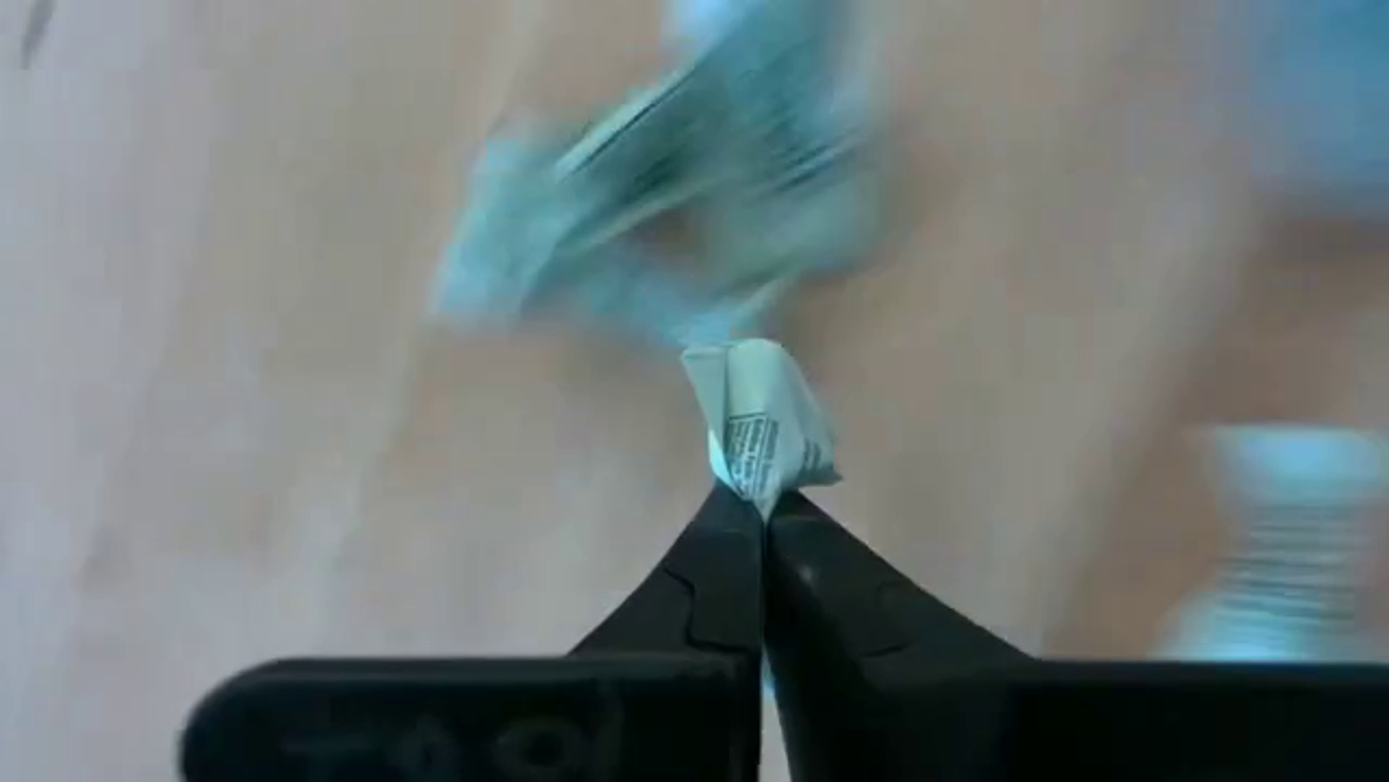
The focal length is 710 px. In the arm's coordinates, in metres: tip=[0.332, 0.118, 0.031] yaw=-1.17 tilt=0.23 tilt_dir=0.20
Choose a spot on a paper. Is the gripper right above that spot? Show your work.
Paper: at (765, 415)
Spot straight below the gripper: (746, 480)
Offset right in the picture ≈ -0.001 m
Offset up in the picture ≈ 0.017 m
Picture right, in the arm's axes = (cos(yaw), sin(yaw)) = (cos(-1.17), sin(-1.17)) = (0.390, -0.921)
Picture up, in the arm's axes = (-sin(yaw), cos(yaw)) = (0.921, 0.390)
Move = offset right × picture right + offset up × picture up = -0.001 × (0.390, -0.921) + 0.017 × (0.921, 0.390) = (0.015, 0.008) m
Target = tip + move = (0.332, 0.118) + (0.015, 0.008) = (0.347, 0.126) m
Distance to move = √(0.015² + 0.008²) = 0.017 m
Lined up (within 0.02 m)? 0.017 < 0.02, so yes
